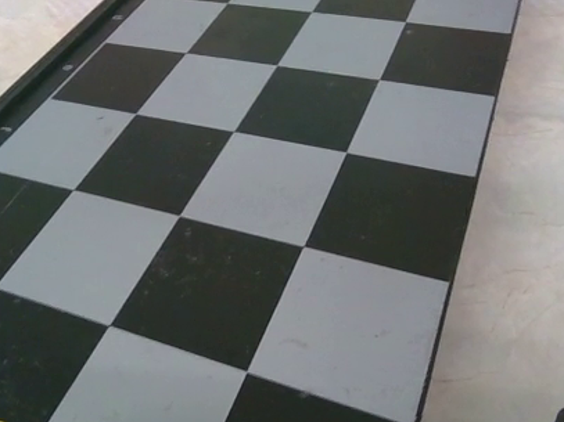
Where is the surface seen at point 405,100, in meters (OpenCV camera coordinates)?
(0.042, -0.038, 0.190)

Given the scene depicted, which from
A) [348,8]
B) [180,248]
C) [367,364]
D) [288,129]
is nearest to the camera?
[367,364]

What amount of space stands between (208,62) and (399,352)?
0.141m

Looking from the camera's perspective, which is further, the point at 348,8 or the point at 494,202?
the point at 348,8

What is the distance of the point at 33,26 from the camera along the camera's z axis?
1.115ft

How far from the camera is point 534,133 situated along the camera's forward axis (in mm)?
230

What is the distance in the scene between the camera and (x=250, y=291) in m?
0.144

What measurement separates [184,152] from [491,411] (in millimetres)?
125

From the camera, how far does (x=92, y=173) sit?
181 mm

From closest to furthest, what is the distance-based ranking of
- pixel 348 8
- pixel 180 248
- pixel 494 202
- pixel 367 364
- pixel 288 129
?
1. pixel 367 364
2. pixel 180 248
3. pixel 288 129
4. pixel 494 202
5. pixel 348 8

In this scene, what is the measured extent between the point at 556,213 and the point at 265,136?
11.1 cm

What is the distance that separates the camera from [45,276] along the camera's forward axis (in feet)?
0.505

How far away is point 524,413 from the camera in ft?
0.504

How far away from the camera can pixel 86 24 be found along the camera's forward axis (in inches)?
9.60

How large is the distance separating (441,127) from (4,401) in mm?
149

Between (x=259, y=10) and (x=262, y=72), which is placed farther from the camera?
(x=259, y=10)

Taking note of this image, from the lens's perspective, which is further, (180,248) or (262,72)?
(262,72)

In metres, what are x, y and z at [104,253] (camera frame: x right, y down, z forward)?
(-0.052, 0.013, 0.157)

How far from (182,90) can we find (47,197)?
0.211 ft

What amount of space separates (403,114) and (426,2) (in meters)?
0.074

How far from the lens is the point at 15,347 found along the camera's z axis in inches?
5.46

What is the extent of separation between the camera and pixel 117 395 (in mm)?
127

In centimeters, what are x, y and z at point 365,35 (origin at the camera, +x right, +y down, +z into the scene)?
(3.3, -6.9, 21.9)
